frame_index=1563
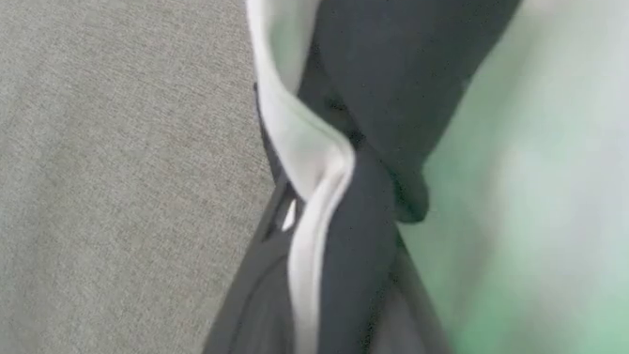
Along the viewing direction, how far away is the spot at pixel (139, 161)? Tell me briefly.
Roughly 202 mm.
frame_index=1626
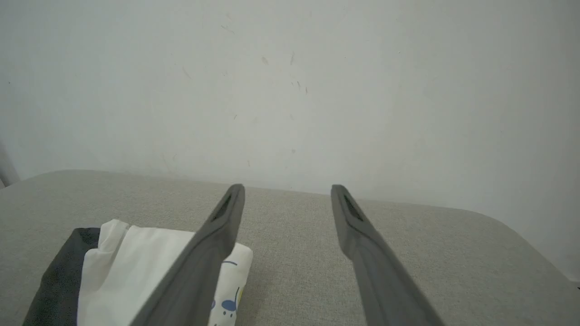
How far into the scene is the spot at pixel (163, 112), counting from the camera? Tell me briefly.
Approximately 592 mm.
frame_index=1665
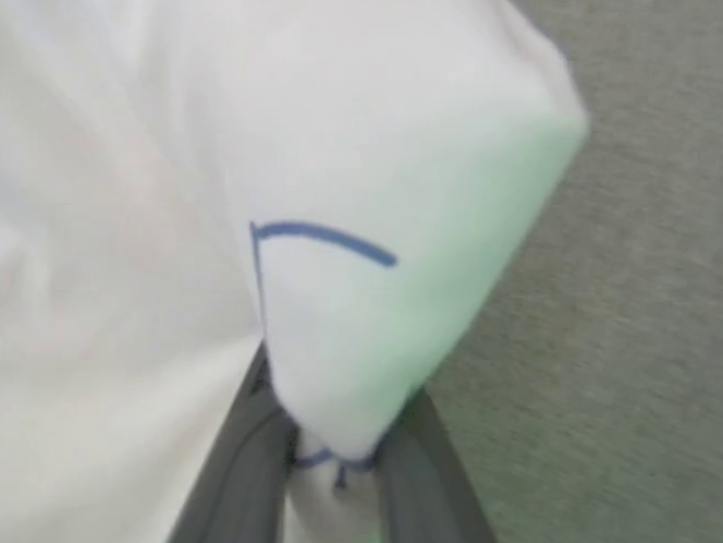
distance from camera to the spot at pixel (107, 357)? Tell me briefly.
Somewhere near 115 mm.
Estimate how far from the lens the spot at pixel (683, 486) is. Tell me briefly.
123 mm from the camera.
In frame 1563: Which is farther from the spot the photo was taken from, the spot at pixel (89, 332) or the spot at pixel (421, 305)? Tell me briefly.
The spot at pixel (89, 332).
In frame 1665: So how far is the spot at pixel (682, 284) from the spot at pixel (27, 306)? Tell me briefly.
The distance is about 152 mm.
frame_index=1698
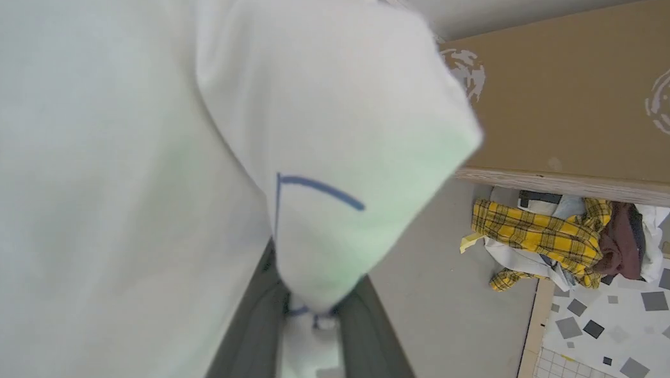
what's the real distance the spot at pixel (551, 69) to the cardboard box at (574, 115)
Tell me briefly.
Somewhere around 81 mm.
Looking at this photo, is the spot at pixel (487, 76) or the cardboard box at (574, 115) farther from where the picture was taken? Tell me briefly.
The spot at pixel (487, 76), I'd say.
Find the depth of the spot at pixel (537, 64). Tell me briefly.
The camera is 497 mm from the spot at pixel (537, 64).
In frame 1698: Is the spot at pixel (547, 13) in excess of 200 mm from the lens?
Yes
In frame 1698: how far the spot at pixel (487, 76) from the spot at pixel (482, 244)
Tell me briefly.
710 mm or so.
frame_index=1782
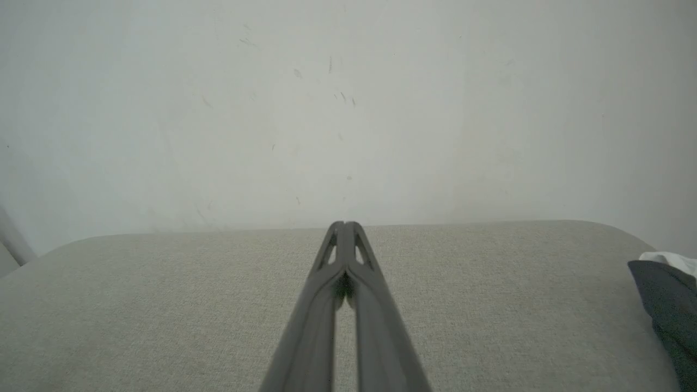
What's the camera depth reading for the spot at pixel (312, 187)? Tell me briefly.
Looks like 586 mm.
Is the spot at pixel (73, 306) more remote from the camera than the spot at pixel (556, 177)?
No
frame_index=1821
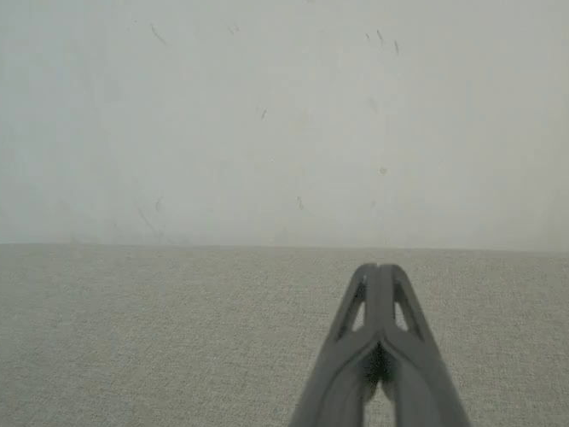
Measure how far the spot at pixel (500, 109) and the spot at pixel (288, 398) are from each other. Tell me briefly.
That's roughly 392 mm.
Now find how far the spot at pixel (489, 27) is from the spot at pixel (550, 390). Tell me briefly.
Close to 372 mm.
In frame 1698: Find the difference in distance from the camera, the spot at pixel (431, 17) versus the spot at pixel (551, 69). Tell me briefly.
Roughly 106 mm farther from the camera.
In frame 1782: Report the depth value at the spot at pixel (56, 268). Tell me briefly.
Approximately 413 mm.
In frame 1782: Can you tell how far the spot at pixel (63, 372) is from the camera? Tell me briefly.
230 mm, roughly.
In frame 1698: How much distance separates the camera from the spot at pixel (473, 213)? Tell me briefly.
The depth is 1021 mm.
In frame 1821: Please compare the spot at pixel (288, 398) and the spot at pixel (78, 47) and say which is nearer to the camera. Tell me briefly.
It looks like the spot at pixel (288, 398) is nearer.
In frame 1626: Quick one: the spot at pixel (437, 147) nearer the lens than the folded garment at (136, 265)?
No
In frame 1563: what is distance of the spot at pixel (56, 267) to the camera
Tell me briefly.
Maybe 218 mm.
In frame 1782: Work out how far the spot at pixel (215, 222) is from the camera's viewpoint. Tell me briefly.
It's about 671 mm away.
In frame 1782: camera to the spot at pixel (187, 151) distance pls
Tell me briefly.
It's 590 mm away.
